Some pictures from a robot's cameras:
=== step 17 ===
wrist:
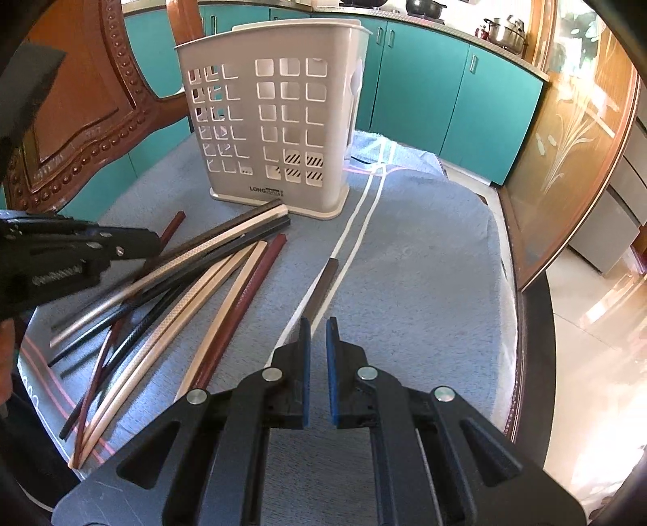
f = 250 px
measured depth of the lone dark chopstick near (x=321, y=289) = 165 millimeters.
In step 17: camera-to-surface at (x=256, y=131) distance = 164 millimeters.
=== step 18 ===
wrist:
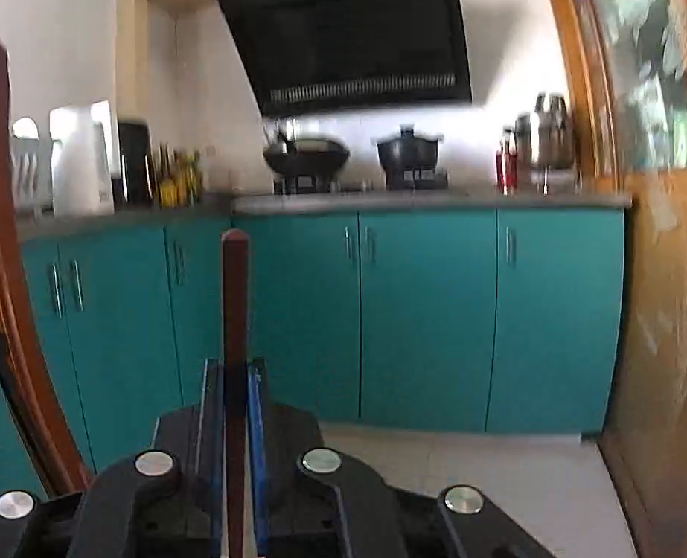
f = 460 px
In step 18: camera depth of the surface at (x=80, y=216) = 798 millimeters.
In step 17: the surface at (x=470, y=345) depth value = 136 millimeters.
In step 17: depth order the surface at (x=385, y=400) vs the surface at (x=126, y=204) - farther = The surface at (x=126, y=204).
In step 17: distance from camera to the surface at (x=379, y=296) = 162 millimeters.
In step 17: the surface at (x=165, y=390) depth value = 113 millimeters.
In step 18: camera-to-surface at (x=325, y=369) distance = 1469 millimeters.
